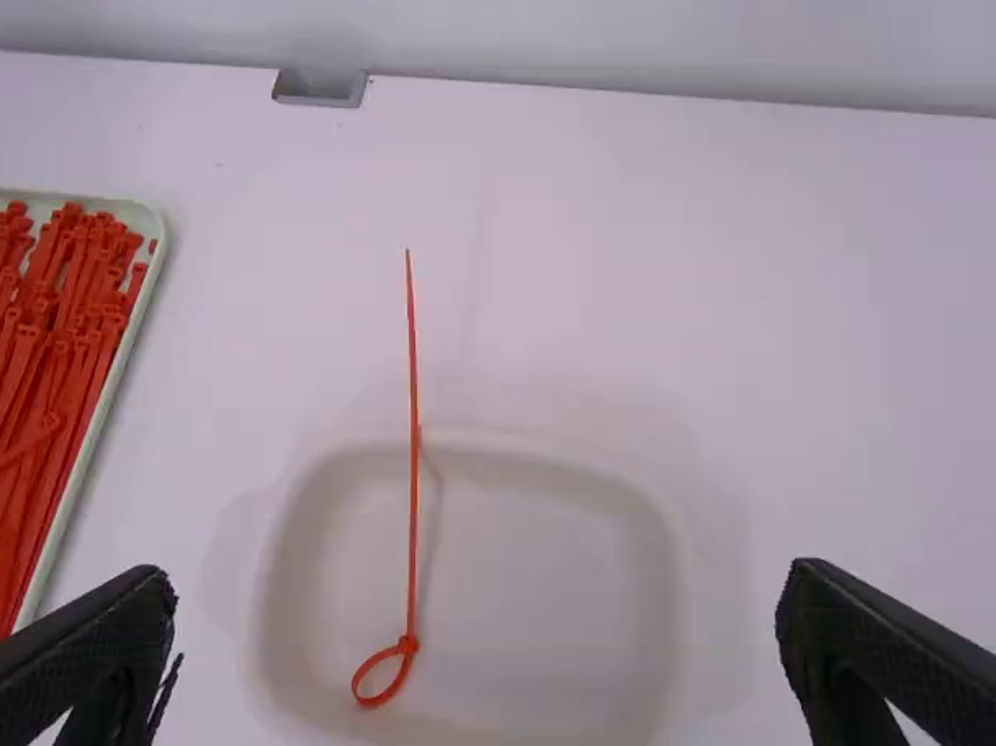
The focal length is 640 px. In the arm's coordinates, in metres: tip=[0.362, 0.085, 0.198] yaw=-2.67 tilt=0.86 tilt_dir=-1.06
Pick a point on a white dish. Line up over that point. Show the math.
White dish: pixel (669, 521)
Where the gripper would land: (506, 628)
Error right in the image ≈ 0.075 m
Error up in the image ≈ 0.043 m
Image right, in the arm's axes = (cos(yaw), sin(yaw)) = (cos(-2.67), sin(-2.67)) = (-0.891, -0.454)
Image up, in the arm's axes = (-sin(yaw), cos(yaw)) = (0.454, -0.891)
Move = error right × image right + error up × image up = 0.075 × (-0.891, -0.454) + 0.043 × (0.454, -0.891) = (-0.047, -0.072) m
Target = tip + move = (0.362, 0.085) + (-0.047, -0.072) = (0.315, 0.013) m
Length of the move = √((-0.047)² + (-0.072)²) = 0.086 m
Lined up to begin with (within 0.02 m)? 0.086 ≥ 0.02, so no
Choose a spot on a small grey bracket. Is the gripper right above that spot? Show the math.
Small grey bracket: pixel (318, 87)
Where the gripper would land: (506, 628)
Error right in the image ≈ -0.123 m
Error up in the image ≈ 0.353 m
Image right, in the arm's axes = (cos(yaw), sin(yaw)) = (cos(-2.67), sin(-2.67)) = (-0.891, -0.454)
Image up, in the arm's axes = (-sin(yaw), cos(yaw)) = (0.454, -0.891)
Move = error right × image right + error up × image up = -0.123 × (-0.891, -0.454) + 0.353 × (0.454, -0.891) = (0.270, -0.259) m
Target = tip + move = (0.362, 0.085) + (0.270, -0.259) = (0.632, -0.174) m
Length of the move = √(0.270² + (-0.259)²) = 0.374 m
Lined up (within 0.02 m)? 0.374 ≥ 0.02, so no
